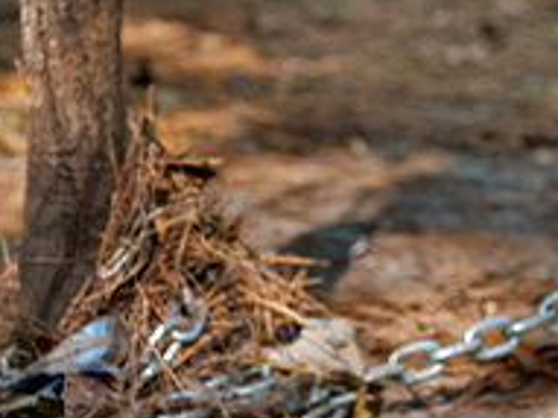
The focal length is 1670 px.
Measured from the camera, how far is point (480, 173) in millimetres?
5291

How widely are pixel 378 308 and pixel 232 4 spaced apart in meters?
4.24

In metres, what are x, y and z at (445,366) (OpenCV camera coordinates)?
(0.36, 0.34, 3.59)

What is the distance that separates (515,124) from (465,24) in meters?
1.98

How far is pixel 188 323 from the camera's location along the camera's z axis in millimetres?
3239

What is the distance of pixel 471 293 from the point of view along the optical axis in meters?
4.05

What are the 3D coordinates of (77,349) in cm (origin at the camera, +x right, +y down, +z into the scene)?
(-38, 27, 315)

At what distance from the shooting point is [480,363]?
3.64m

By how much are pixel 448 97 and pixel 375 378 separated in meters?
3.29

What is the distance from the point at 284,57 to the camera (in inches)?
278

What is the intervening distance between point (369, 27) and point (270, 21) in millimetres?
463

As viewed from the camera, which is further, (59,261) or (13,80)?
(13,80)

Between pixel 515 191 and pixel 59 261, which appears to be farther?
pixel 515 191

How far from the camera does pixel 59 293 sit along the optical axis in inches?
129

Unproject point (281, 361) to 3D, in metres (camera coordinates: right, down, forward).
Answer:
(0.01, 0.30, 3.27)

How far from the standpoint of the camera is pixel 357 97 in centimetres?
640

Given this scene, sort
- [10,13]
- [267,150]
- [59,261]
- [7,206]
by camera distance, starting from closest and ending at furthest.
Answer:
[59,261]
[7,206]
[267,150]
[10,13]

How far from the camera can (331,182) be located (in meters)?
5.13

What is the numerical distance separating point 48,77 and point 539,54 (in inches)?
174

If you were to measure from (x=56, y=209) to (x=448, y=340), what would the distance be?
1004mm

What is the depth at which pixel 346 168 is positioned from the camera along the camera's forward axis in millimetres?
5346

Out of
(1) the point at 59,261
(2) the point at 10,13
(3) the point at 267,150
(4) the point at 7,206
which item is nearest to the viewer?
(1) the point at 59,261
